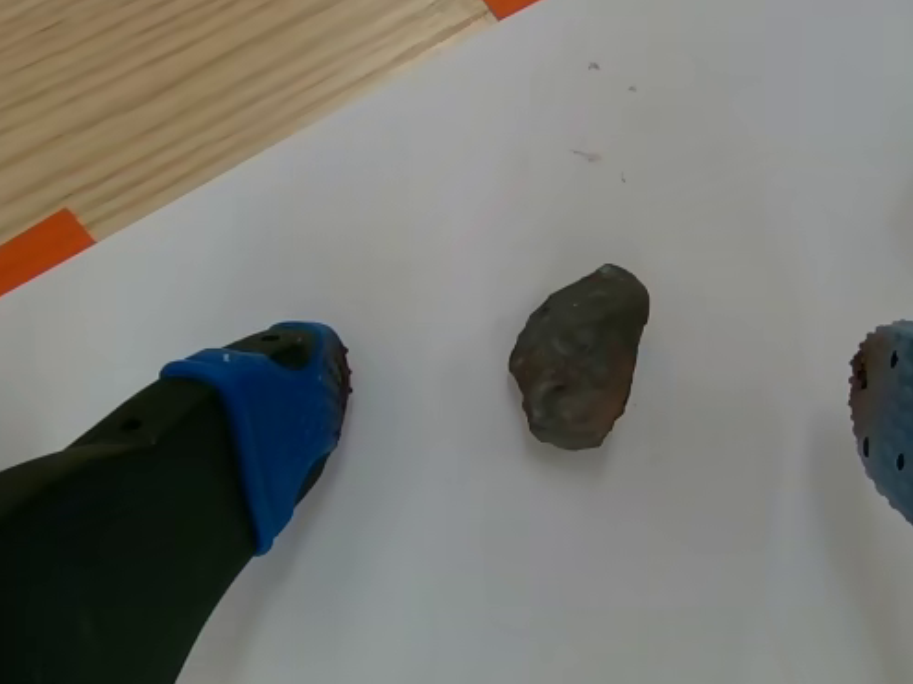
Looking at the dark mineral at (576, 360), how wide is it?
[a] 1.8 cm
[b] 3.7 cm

a

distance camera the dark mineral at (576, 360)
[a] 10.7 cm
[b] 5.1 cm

a

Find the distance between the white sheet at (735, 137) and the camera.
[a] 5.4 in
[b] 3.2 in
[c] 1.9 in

a

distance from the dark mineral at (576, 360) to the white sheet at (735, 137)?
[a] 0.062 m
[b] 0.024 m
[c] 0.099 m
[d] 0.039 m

a

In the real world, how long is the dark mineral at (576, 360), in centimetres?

2.8 cm

